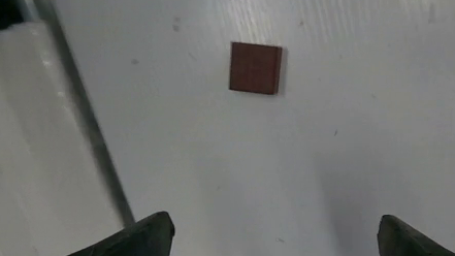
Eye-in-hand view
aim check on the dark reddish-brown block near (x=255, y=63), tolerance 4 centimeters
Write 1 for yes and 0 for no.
1
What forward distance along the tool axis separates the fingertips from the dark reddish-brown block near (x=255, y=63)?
about 127 millimeters
